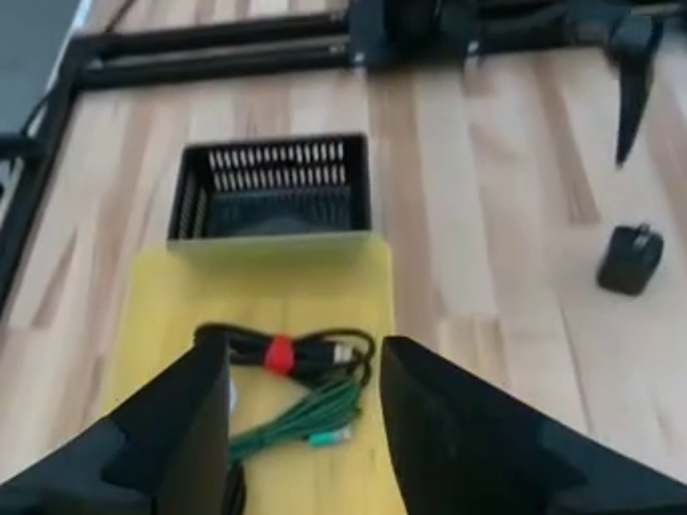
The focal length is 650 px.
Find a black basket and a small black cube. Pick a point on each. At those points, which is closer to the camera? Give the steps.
Black basket: pixel (261, 187), depth ~ 57.6 cm
Small black cube: pixel (635, 249), depth ~ 43.7 cm
Comparison: 43.7 < 57.6
Closer to the camera: small black cube
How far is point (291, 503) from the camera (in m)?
0.42
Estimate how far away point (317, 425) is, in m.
0.44
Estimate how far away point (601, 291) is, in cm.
47.0
